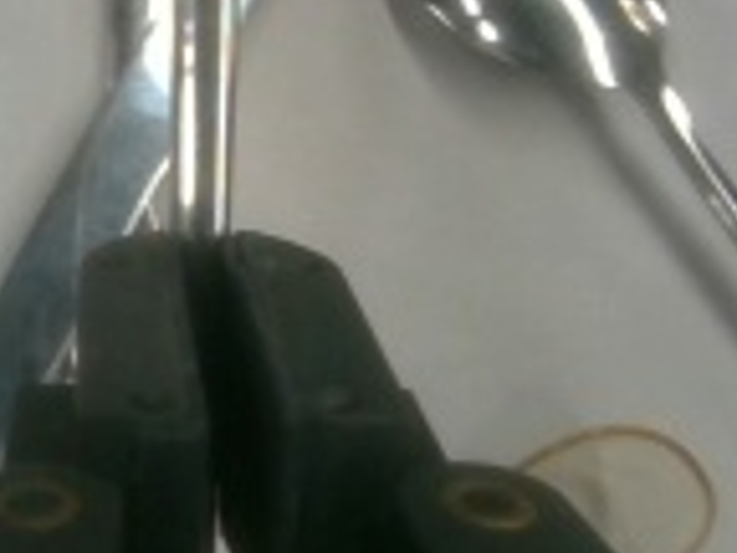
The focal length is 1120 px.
The camera sees point (570,448) at a depth of 20.2 centimetres.
Point (258,23) appears at a camera distance of 19.2 centimetres.
Point (33,166) has a depth from the camera of 18.1 centimetres.
Point (309,171) sits 19.3 centimetres from the camera.
Point (591,453) is at a depth of 20.3 centimetres.
Measured from the camera, point (637,396) is 20.6 centimetres away.
Relative to the camera, point (734,412) sits at a depth of 21.0 centimetres.
